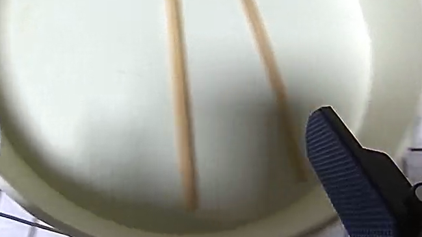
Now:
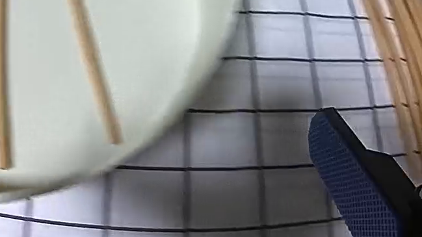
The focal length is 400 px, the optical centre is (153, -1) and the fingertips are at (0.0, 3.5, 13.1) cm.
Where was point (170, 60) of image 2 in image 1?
[350, 100]
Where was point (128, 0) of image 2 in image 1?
[307, 34]
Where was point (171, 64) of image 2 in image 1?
[352, 104]
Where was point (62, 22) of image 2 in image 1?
[247, 51]
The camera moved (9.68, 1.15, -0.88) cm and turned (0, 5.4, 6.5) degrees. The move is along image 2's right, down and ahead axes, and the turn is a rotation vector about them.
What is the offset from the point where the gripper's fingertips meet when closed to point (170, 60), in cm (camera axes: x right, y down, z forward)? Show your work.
In image 1: (350, 100)
Lens distortion: too large to triangulate
Depth by eye ≈ 24.8 cm
Right of the camera = (x − centre x) × depth ÷ focal length = (170 − 153) × 24.8 ÷ 400 = 1.1 cm
Down from the camera = (y − centre y) × depth ÷ focal length = (60 − (-1)) × 24.8 ÷ 400 = 3.8 cm
From the fingertips = (right, down, depth) − fingertips = (1.1, 3.8, 24.8) − (0.0, 3.5, 13.1) = (1.1, 0.3, 11.7) cm
Would closing now pinch that exact spot? no
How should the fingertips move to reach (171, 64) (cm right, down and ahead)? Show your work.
In image 1: (352, 104)
Lens distortion: too large to triangulate
Depth by eye ≈ 24.6 cm
Right of the camera = (x − centre x) × depth ÷ focal length = (171 − 153) × 24.6 ÷ 400 = 1.1 cm
Down from the camera = (y − centre y) × depth ÷ focal length = (64 − (-1)) × 24.6 ÷ 400 = 4.0 cm
From the fingertips = (right, down, depth) − fingertips = (1.1, 4.0, 24.6) − (0.0, 3.5, 13.1) = (1.1, 0.5, 11.5) cm
Would closing now pinch that exact spot? no
